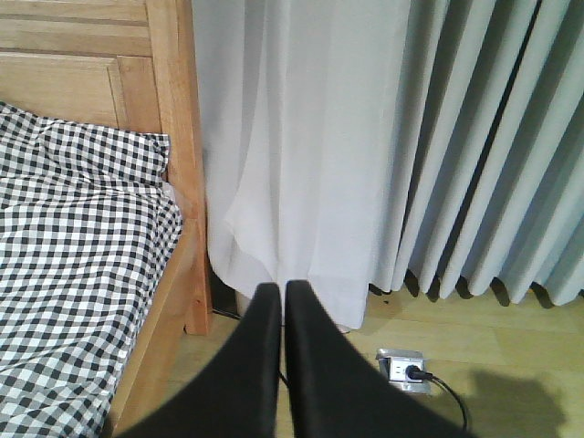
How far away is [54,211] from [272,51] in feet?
1.585

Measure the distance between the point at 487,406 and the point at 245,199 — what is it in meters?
0.769

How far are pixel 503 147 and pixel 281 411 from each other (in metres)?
0.806

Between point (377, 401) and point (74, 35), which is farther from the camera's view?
point (74, 35)

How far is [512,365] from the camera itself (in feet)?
3.948

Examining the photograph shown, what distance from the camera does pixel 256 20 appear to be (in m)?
0.901

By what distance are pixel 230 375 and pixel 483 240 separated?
4.361ft

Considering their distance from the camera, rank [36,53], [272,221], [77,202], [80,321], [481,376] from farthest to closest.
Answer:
[481,376] > [272,221] > [36,53] > [77,202] > [80,321]

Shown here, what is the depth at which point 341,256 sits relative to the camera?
3.614 feet

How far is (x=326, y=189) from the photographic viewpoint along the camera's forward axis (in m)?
1.029

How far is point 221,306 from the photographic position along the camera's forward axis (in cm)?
129.0

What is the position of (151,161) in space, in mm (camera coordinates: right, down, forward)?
(-257, -73, 887)

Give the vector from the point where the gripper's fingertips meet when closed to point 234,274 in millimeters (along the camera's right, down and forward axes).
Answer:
(-115, 148, 955)

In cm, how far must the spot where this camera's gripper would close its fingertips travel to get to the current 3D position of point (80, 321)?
57.9

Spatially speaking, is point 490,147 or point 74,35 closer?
point 74,35

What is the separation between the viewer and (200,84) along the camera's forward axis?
0.945 meters

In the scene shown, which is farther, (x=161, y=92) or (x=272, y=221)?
(x=272, y=221)

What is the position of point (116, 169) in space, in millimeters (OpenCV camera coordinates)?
(-317, -58, 867)

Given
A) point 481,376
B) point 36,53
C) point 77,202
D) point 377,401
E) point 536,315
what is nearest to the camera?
point 377,401

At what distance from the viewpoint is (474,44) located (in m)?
0.947

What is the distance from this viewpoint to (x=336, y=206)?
41.15 inches

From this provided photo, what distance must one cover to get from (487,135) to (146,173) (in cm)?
77.0

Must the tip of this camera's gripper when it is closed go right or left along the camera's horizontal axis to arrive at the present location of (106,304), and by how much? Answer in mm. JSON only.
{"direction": "left", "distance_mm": 247}

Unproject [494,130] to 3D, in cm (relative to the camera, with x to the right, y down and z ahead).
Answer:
(49.4, -16.0, 106.6)

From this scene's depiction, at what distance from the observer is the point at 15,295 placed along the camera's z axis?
2.093 ft

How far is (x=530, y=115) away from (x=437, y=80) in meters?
0.259

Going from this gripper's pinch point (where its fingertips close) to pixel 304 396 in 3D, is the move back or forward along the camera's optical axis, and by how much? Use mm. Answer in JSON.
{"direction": "back", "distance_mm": 49}
